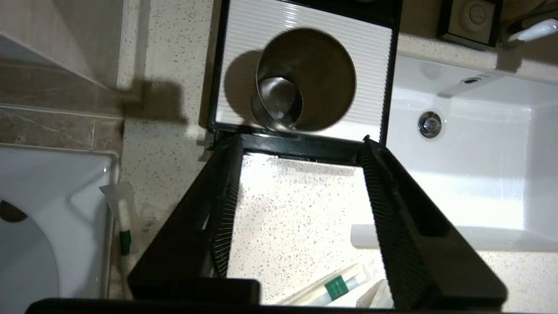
**How much more distant from the viewpoint is point (299, 93) than point (35, 52)?**
15.5 centimeters

**Point (280, 260) is less than 25 centimeters from camera, true? Answer yes or no.**
no

**Point (21, 217) and point (380, 34): which is further from the camera?**
point (21, 217)

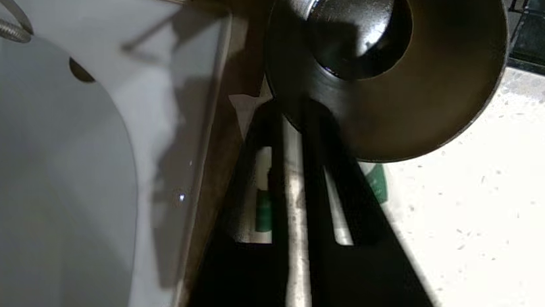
**How much more distant from the viewpoint is point (185, 102) than point (480, 219)?**
24.2 centimeters

**Point (487, 261) is less than 10 centimeters from camera, true? Answer yes or no.**
no

**Point (455, 238) and point (163, 45): which is further from the camera?**
point (163, 45)

